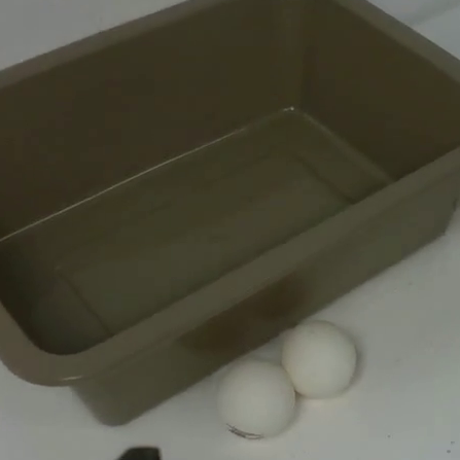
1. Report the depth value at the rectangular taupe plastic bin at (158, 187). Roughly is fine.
The depth is 61cm.
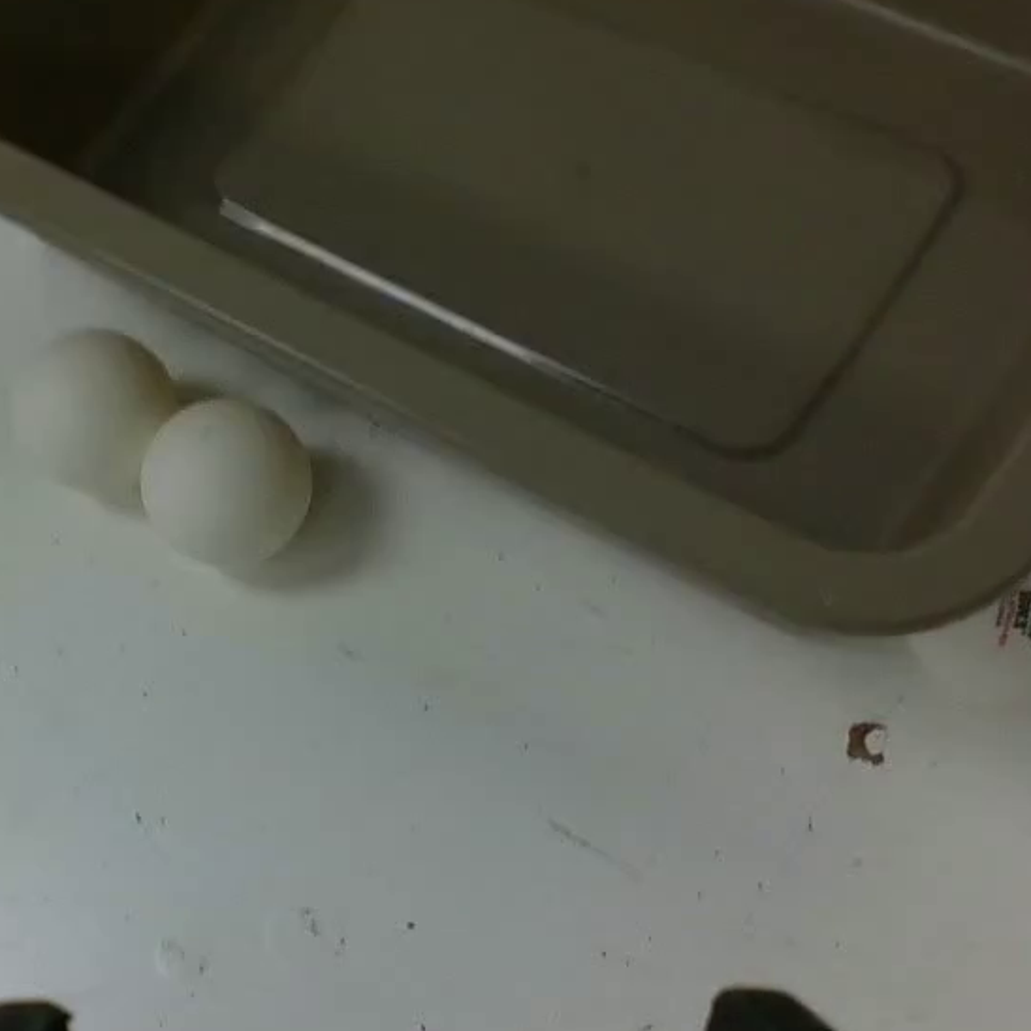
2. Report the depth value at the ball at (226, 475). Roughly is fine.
The depth is 39cm.
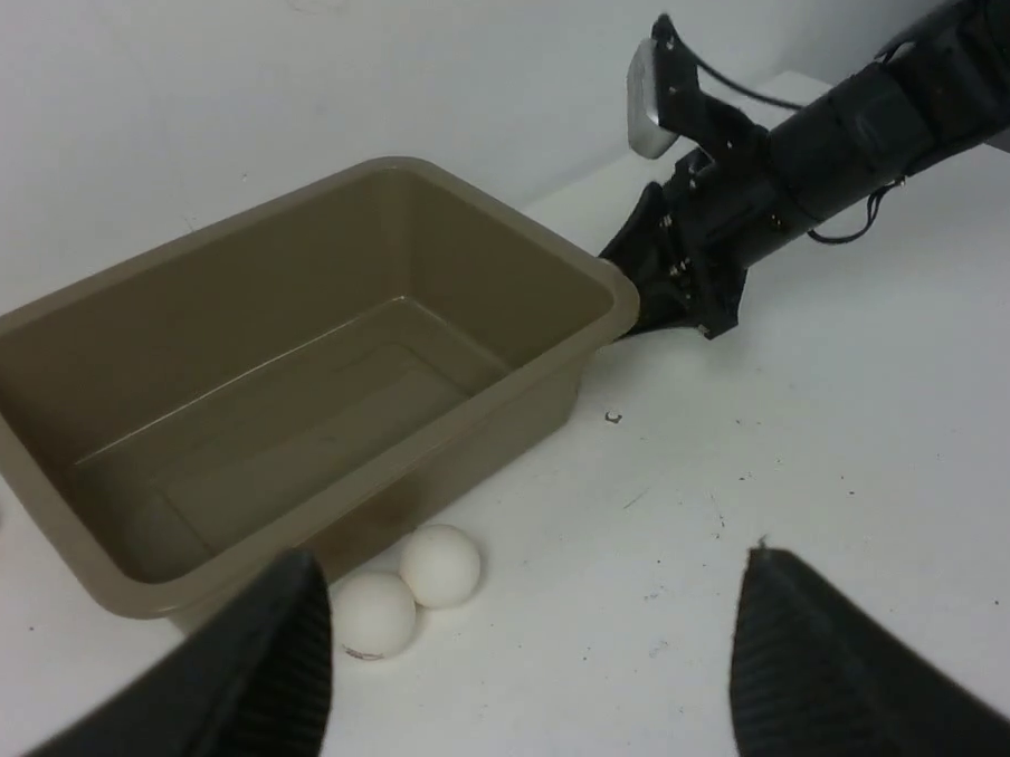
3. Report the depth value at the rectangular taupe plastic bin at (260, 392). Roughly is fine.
The depth is 62cm.
